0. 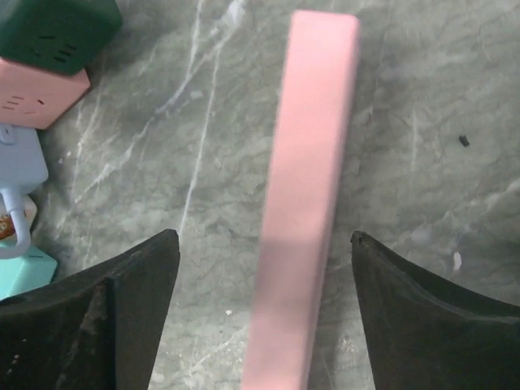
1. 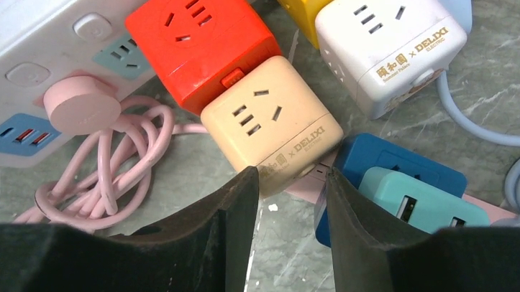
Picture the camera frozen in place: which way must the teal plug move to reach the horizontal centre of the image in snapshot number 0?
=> right
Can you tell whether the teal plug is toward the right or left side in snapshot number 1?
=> right
